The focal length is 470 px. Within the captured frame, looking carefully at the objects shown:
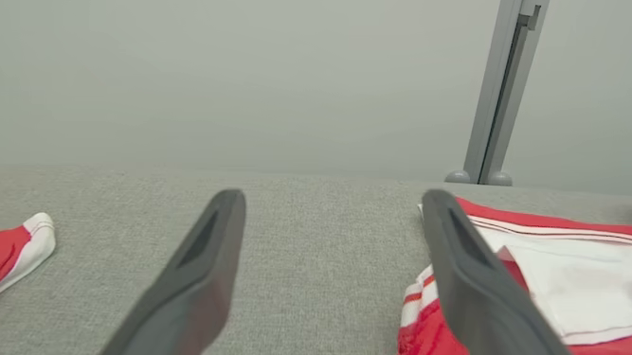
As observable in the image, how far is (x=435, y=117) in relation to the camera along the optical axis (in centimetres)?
68.9

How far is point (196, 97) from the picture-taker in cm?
69.4

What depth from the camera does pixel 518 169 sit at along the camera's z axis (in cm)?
72.8

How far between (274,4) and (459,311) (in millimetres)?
610

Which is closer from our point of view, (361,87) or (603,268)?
(603,268)

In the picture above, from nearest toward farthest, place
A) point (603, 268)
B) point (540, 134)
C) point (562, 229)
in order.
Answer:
point (603, 268) → point (562, 229) → point (540, 134)

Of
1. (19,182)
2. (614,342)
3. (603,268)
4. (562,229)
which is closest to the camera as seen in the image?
(614,342)

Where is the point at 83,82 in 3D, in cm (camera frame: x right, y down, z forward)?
(-33.6, -13.7, 69.3)

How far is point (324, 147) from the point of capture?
720 mm

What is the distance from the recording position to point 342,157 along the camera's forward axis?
727 mm

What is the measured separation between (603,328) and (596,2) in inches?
20.98

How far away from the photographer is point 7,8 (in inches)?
25.53

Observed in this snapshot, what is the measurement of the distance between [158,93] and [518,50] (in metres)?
0.528

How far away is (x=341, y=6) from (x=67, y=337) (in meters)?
0.518

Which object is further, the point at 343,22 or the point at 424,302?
the point at 343,22

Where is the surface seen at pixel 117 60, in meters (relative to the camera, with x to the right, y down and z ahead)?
(-0.280, -0.166, 0.674)

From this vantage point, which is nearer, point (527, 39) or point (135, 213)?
point (135, 213)

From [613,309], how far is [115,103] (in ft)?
2.217

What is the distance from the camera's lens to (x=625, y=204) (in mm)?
408

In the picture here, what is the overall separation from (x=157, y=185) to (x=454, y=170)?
47.9cm

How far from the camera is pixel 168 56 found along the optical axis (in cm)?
66.9

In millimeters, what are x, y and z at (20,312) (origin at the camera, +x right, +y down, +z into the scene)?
(-161, 74, 260)

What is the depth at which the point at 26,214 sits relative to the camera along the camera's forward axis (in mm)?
356
